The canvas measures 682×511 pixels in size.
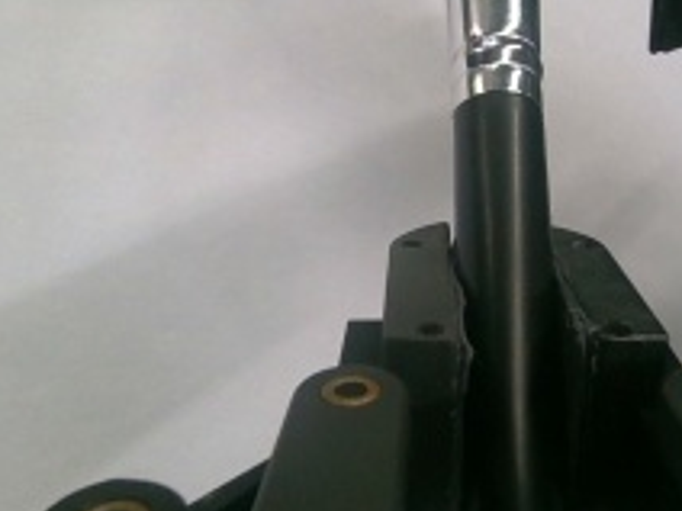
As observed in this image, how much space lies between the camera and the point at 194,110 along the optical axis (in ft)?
0.595

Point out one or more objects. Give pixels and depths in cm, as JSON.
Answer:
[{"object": "black handle", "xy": [509, 377], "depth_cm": 7.2}]

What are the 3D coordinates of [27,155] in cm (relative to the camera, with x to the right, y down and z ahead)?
(-6.4, -2.0, 15.3)

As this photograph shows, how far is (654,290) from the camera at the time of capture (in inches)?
9.49

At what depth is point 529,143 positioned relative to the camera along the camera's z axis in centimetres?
8.1

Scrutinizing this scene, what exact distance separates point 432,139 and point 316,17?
53 mm

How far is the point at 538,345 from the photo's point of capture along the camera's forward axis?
0.240ft

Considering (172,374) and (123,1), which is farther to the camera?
(123,1)

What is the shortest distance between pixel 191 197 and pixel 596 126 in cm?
18.3

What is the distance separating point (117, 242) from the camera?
15.2 centimetres

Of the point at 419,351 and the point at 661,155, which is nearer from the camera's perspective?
the point at 419,351

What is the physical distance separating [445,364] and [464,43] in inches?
1.72

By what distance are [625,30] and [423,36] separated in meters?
0.149

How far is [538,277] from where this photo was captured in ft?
0.247

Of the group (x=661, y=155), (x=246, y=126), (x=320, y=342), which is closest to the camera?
(x=320, y=342)

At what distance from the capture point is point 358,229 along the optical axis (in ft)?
0.614

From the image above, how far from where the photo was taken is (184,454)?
0.444ft

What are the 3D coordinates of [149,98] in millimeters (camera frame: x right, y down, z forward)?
(-45, -38, 176)
